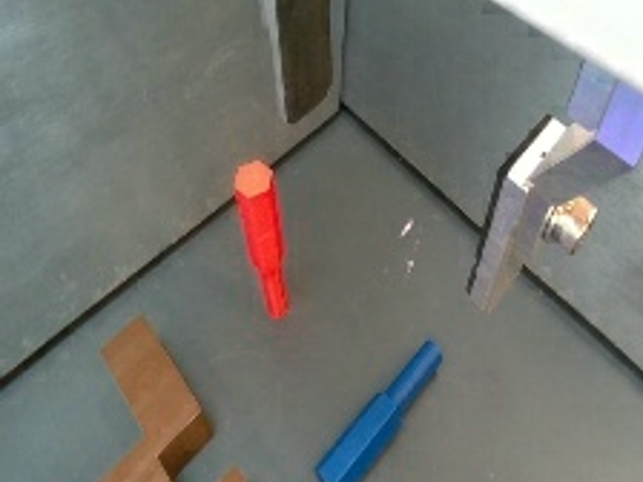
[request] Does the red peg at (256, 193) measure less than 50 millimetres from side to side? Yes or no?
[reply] Yes
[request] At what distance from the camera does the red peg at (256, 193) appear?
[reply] 252 millimetres
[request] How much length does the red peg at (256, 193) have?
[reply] 98 millimetres
